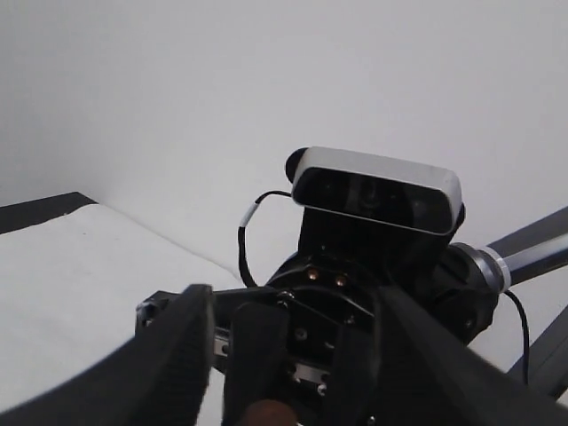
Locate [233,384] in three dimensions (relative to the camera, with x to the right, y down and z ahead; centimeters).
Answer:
(-1.6, 6.0, 13.9)

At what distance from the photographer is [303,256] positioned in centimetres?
22.3

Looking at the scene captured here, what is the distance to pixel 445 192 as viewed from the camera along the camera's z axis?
184 mm

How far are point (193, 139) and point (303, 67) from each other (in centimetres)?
23.0

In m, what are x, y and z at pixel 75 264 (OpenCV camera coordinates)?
(-0.301, 0.102, 0.637)

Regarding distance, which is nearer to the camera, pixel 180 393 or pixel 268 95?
pixel 180 393

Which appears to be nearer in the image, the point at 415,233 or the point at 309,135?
the point at 415,233

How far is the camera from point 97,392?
0.068 m

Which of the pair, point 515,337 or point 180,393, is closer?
point 180,393

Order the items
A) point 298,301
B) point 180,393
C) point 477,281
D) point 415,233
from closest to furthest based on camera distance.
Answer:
point 180,393, point 298,301, point 415,233, point 477,281

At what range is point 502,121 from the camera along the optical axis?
0.617m

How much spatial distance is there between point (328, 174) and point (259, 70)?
21.39 inches

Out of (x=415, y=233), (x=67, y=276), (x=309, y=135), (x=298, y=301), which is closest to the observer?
(x=298, y=301)

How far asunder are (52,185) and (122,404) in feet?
3.022

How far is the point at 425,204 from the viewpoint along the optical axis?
0.189 meters

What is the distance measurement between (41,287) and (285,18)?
19.94 inches

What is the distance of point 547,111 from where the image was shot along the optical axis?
60.1 cm

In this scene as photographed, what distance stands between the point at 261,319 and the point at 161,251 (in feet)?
2.158

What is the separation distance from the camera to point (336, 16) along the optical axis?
0.646 meters

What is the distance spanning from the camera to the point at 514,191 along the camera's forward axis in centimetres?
63.5

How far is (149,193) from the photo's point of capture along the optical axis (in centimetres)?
82.2

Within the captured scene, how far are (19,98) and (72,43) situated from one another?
0.165 metres

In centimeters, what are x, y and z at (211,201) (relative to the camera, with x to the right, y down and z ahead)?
(-13.2, 1.3, 79.0)
